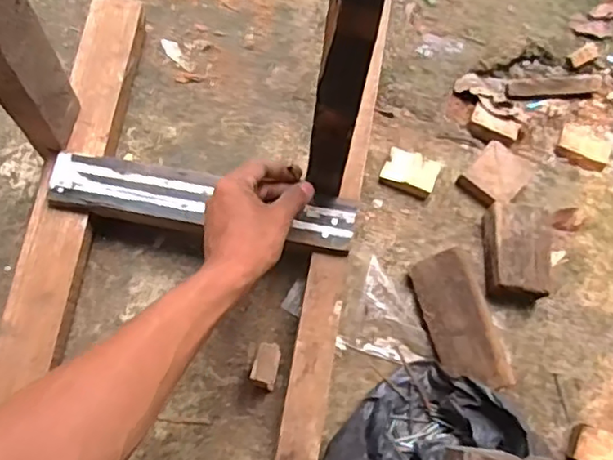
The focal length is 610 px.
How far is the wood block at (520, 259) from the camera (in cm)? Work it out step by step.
Edges: (516, 204), (516, 302)
Actual span ≈ 10.5 cm
Span in the image = 302 − 204 = 98 px
Distance = focal length × actual span ÷ span in the image = 610 × 10.5 ÷ 98 = 65.4 cm
